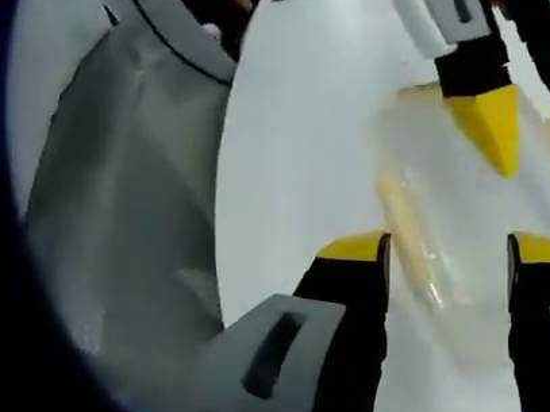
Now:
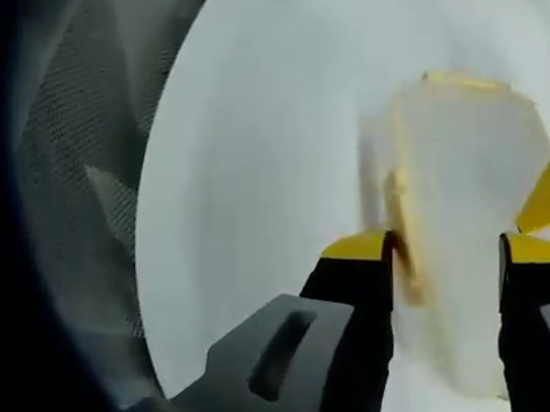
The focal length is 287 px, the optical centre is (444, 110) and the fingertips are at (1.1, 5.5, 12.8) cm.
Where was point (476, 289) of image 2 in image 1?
[487, 274]
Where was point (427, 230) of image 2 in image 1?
[432, 230]
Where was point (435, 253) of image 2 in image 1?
[442, 250]
